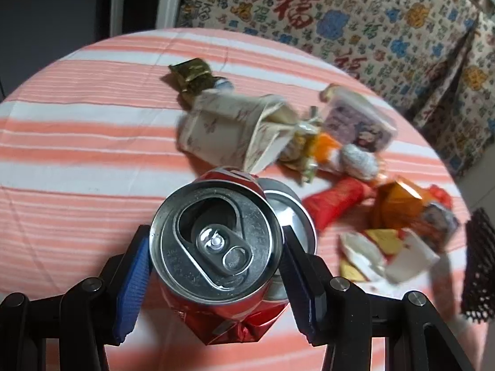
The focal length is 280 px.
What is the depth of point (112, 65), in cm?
30.3
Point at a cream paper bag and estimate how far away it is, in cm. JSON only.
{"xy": [229, 128], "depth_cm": 19.9}
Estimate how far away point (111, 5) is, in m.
0.59
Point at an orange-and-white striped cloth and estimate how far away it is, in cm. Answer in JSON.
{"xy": [52, 188], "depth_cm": 18.8}
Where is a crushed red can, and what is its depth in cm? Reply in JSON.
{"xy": [217, 232], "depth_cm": 10.2}
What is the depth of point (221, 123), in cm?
20.2
